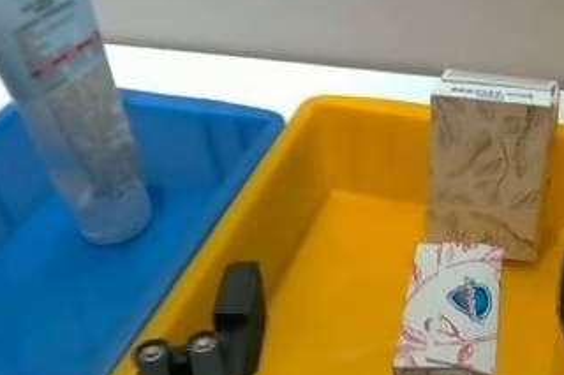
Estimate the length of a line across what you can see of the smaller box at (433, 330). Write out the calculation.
True size ≈ 3.0 cm
Endpoints: (398, 329), (495, 333)
Apparent size = √((495 - 398)² + (333 - 329)²) = 97 px
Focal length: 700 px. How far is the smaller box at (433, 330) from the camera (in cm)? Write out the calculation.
Distance from the camera = focal length · true size / apparent size = 700 · 3.0 / 97 = 21.6 cm
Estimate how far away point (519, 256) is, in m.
0.36
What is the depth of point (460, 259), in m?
0.24
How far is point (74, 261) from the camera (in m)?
0.39
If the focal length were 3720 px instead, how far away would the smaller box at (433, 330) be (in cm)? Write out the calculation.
Distance from the camera = focal length · true size / apparent size = 3720 · 3.0 / 97 = 115.1 cm
